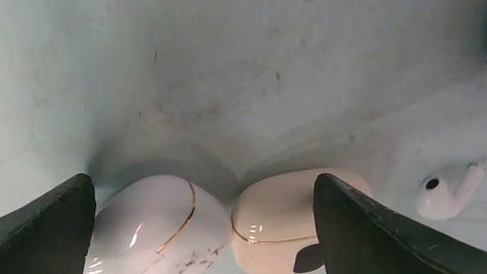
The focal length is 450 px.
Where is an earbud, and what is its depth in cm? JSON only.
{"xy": [442, 202], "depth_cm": 18.3}
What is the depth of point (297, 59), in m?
0.139
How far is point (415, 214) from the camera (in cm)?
20.4
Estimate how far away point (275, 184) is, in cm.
16.6
